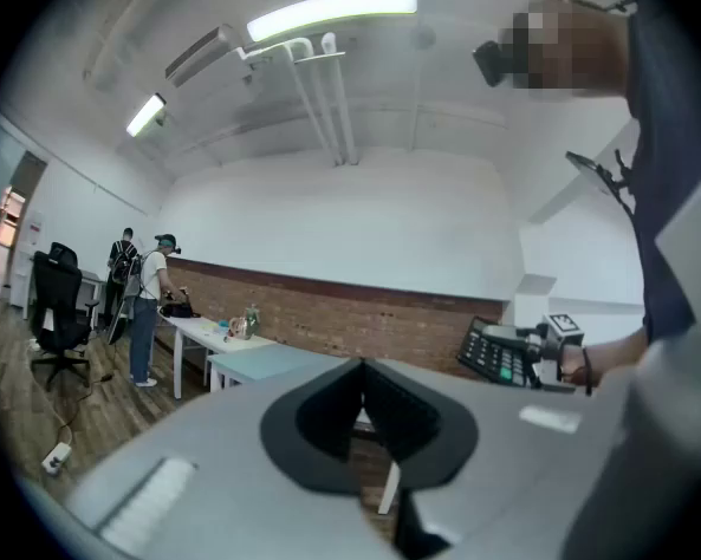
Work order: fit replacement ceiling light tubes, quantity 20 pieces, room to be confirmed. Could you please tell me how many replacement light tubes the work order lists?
The work order lists 20 pieces.

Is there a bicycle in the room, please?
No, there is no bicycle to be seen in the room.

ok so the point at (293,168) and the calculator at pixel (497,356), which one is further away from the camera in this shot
the point at (293,168)

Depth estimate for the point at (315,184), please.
around 176 centimeters

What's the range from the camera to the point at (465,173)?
around 151 centimeters

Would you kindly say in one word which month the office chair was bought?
Unknown

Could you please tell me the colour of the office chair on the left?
Black

